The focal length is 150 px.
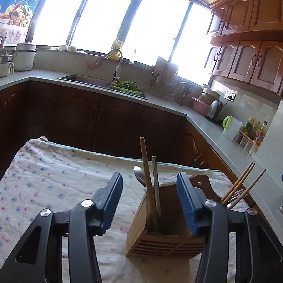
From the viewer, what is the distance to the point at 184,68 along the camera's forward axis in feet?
5.496

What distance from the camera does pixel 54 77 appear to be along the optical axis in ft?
3.455

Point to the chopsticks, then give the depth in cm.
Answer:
[236, 186], 20.6 cm

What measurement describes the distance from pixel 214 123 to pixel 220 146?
61.7 cm

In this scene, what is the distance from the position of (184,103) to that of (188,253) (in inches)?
61.95

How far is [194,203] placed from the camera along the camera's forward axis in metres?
0.077

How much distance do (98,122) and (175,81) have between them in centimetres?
88.7

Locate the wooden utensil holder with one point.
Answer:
[167,234]

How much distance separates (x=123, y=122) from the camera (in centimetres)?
119.9

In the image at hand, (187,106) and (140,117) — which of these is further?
(187,106)

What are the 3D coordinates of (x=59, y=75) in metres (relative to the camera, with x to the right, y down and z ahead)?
(-0.799, -0.624, 1.151)

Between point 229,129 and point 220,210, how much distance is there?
1.104 m

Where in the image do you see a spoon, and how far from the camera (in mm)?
(140, 175), 194 mm

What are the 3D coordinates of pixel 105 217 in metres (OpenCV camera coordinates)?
(-0.021, 0.043, 0.074)

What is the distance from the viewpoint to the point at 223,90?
4.964 feet

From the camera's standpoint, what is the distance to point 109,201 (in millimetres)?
84

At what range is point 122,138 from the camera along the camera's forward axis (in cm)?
127.0

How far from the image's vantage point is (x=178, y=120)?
1221 millimetres

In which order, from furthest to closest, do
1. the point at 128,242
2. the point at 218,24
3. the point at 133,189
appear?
the point at 218,24 → the point at 133,189 → the point at 128,242

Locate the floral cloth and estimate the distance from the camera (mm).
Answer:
(48, 172), 321 mm

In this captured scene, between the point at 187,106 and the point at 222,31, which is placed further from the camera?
the point at 187,106
